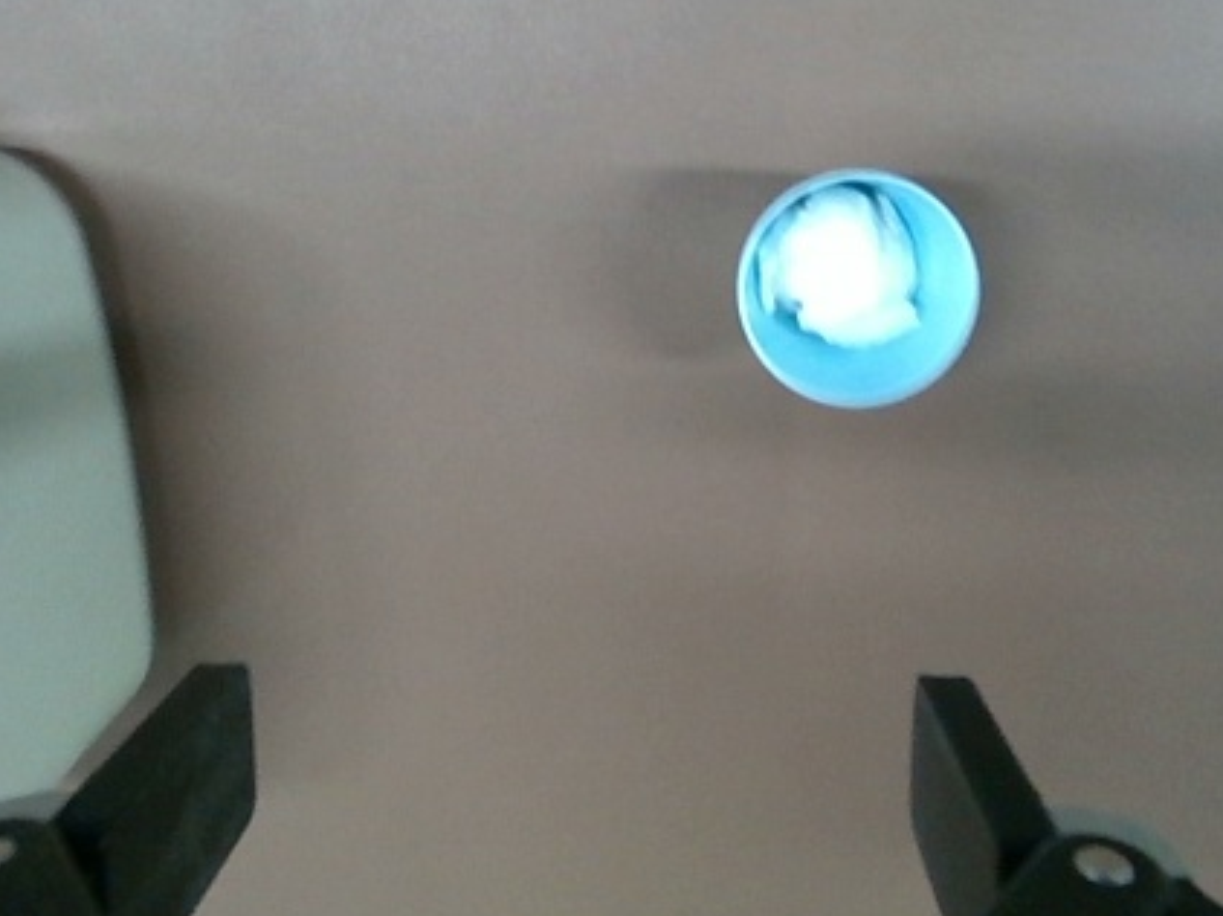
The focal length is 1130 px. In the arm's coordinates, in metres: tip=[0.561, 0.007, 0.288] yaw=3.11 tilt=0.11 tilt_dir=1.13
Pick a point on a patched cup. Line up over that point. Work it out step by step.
Patched cup: at (859, 288)
Where the gripper would land: (661, 331)
Gap right in the image ≈ 0.074 m
Gap up in the image ≈ 0.021 m
Image right, in the arm's axes = (cos(yaw), sin(yaw)) = (cos(3.11), sin(3.11)) = (-1.000, 0.032)
Image up, in the arm's axes = (-sin(yaw), cos(yaw)) = (-0.032, -1.000)
Move = gap right * image right + gap up * image up = 0.074 * (-1.000, 0.032) + 0.021 * (-0.032, -1.000) = (-0.075, -0.019) m
Goal = tip + move = (0.561, 0.007) + (-0.075, -0.019) = (0.486, -0.012) m
Distance to move = sqrt((-0.075)^2 + (-0.019)^2) = 0.077 m
Lined up already (within 0.02 m)? 0.077 >= 0.02, so no
